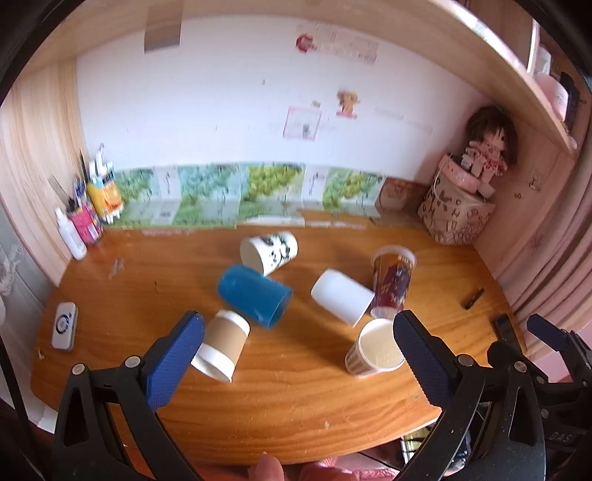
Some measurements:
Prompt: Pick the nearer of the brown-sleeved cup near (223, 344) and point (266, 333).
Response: The brown-sleeved cup near (223, 344)

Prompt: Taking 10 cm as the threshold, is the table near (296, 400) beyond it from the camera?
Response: Yes

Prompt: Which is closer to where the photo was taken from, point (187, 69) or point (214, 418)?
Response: Point (214, 418)

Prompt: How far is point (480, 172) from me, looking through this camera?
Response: 42.8 cm

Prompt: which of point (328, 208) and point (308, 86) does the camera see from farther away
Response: Point (328, 208)

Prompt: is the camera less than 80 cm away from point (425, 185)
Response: Yes

